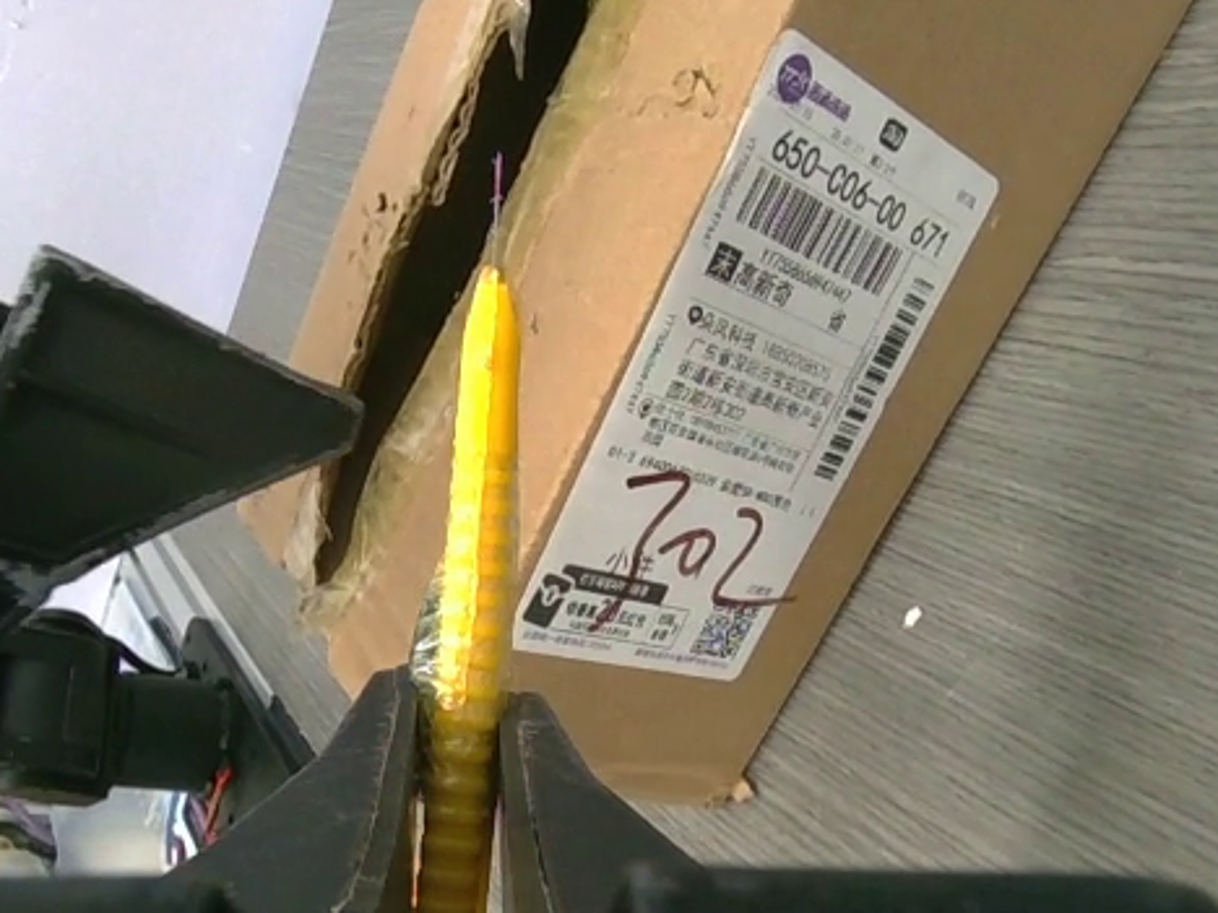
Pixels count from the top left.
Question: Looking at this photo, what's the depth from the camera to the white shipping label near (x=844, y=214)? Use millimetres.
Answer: ~204 mm

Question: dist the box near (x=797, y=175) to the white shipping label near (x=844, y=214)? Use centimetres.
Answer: ~1.7 cm

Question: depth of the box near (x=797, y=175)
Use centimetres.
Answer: ~19.4 cm

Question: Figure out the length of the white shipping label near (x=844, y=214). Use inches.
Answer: ~5.1 in

